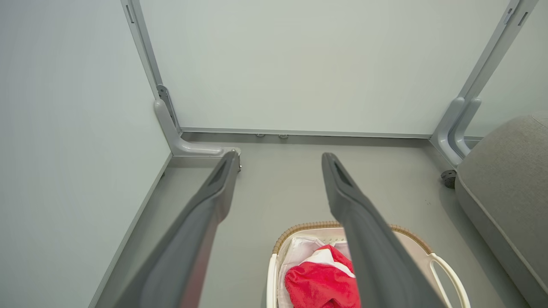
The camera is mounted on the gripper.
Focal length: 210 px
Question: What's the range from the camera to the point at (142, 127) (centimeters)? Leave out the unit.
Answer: 49.1

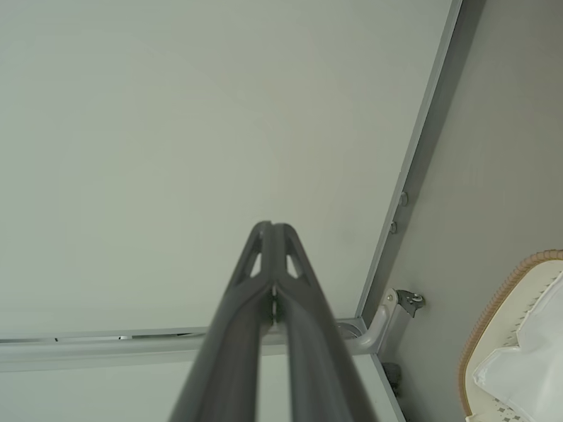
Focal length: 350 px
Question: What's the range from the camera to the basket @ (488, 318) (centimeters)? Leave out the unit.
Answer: 45.7

